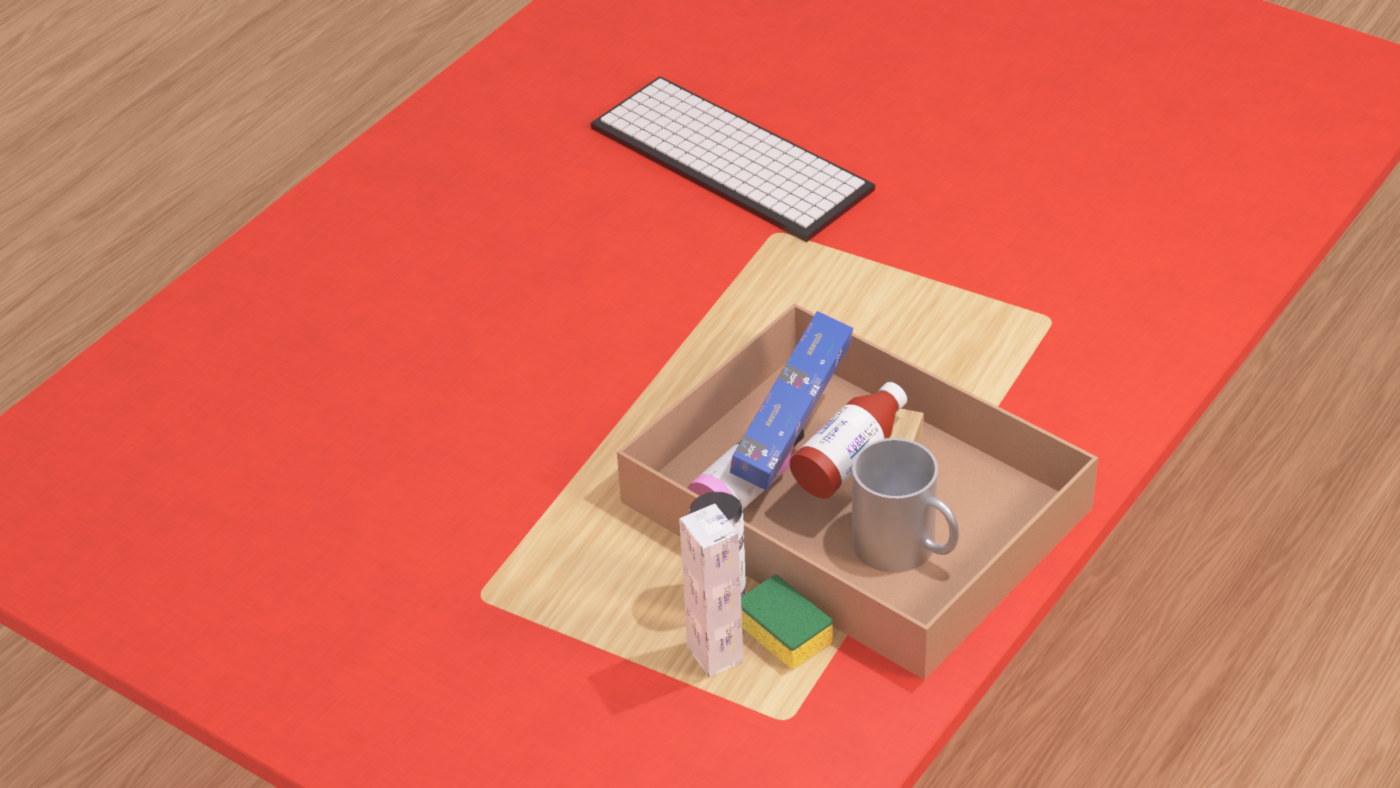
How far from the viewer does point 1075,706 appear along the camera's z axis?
326.7 cm

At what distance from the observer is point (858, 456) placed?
244.9 centimetres

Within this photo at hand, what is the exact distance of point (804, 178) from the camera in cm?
294.1

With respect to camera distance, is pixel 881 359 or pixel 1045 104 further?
pixel 1045 104

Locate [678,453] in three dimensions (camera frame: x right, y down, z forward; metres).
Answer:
(-0.023, 0.065, 2.615)

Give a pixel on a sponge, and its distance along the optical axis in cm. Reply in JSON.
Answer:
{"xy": [785, 621], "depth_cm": 239.3}

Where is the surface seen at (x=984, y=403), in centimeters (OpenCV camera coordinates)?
(30.2, 1.0, 255.4)

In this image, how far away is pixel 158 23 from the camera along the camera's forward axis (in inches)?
179.44

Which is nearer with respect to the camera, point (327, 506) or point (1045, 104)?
point (327, 506)

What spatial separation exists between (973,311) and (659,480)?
49.0cm

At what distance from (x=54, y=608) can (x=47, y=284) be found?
1.62 m

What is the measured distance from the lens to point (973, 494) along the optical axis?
8.385ft

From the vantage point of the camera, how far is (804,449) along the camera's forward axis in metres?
2.48

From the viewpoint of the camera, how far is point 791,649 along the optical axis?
93.29 inches

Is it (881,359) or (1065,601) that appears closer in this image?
(881,359)

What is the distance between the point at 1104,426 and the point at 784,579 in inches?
16.93

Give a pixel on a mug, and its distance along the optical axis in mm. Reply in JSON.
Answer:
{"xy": [897, 506], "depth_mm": 2411}

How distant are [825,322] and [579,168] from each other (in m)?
0.56

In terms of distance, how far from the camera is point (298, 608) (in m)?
2.48
